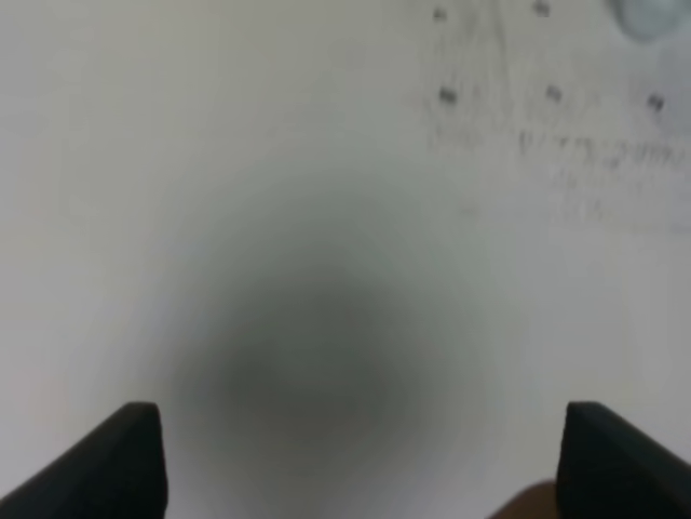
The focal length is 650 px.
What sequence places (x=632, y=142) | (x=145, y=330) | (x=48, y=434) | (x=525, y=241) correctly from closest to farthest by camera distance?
(x=48, y=434)
(x=145, y=330)
(x=525, y=241)
(x=632, y=142)

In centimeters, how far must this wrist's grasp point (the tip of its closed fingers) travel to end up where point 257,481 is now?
20.2

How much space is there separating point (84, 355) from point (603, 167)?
12.44 inches

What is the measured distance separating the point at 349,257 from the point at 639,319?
0.550ft

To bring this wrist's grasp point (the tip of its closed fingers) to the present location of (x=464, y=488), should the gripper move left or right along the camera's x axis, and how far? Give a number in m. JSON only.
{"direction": "right", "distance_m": 0.052}

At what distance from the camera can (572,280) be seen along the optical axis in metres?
0.375

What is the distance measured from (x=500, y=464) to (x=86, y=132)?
27.9cm

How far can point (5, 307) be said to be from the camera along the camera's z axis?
0.316m

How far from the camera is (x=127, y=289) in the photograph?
1.083 ft

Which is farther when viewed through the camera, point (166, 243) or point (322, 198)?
point (322, 198)

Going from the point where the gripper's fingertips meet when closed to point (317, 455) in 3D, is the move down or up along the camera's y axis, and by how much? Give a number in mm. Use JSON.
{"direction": "down", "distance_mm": 62}

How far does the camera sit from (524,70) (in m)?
0.430

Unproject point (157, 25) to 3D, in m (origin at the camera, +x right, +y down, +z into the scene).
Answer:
(-0.116, -0.142, 0.395)

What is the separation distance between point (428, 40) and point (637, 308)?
21.0 centimetres

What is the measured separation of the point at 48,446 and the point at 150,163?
152mm

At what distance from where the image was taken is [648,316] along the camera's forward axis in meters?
0.374

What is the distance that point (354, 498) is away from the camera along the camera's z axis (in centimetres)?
31.2

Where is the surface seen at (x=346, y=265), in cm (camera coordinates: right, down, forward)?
(-0.3, 0.1, 35.6)

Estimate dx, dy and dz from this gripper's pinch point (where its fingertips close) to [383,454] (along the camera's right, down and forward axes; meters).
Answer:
(0.012, 0.063, 0.197)

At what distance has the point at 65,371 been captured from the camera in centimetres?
31.0

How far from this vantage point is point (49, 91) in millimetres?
365

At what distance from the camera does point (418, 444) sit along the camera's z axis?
0.326 meters

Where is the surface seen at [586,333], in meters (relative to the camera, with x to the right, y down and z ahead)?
(0.130, 0.039, 0.364)

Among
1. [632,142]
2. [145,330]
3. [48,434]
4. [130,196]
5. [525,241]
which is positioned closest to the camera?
[48,434]

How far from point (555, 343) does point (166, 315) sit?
0.206 metres

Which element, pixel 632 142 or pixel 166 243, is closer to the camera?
pixel 166 243

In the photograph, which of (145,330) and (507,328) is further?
(507,328)
